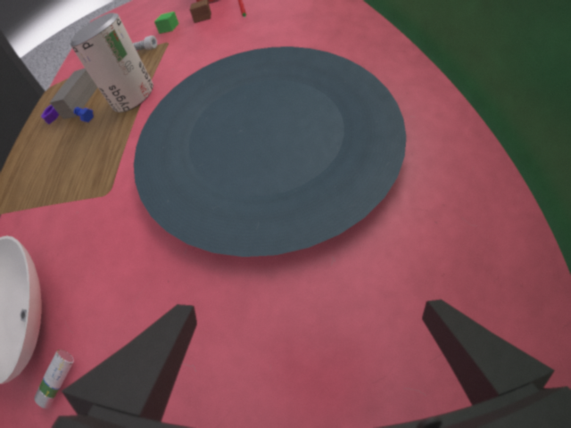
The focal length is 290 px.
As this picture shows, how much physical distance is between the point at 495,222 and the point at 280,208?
0.19 metres

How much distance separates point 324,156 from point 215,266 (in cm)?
13.2

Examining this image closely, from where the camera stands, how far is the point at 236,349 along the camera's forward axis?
0.19 meters

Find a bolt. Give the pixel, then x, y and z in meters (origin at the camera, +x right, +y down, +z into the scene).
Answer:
(84,113), at (-0.279, -0.139, 0.314)

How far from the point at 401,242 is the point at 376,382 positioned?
0.11m

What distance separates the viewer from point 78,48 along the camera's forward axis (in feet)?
0.73

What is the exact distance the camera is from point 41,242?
24.7cm

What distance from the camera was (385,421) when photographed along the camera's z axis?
153mm

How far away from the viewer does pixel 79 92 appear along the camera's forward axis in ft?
1.10

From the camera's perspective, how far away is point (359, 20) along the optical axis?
1.217 feet

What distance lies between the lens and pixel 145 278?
0.22 meters

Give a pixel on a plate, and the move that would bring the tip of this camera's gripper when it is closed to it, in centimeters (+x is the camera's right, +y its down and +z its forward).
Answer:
(269, 152), offset (-2.4, -9.1, 16.5)

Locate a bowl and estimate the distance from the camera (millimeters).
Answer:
(14, 307), 210 millimeters

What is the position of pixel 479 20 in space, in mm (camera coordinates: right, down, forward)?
(217, -217, 218)

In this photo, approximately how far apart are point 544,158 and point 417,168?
147mm

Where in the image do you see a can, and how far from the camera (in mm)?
[112,62], 256 mm

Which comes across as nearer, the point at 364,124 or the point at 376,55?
the point at 364,124

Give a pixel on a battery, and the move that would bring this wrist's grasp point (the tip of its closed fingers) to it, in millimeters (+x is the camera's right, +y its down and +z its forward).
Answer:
(53, 378), offset (-213, 109, 72)

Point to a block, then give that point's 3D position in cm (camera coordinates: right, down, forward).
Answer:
[74, 94], at (-31.8, -18.1, 32.6)

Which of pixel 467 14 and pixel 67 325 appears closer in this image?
pixel 67 325

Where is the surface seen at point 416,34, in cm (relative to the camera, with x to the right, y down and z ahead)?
(19.8, -27.3, 34.6)

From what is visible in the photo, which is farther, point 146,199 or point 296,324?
point 146,199

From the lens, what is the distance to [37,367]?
7.20 inches
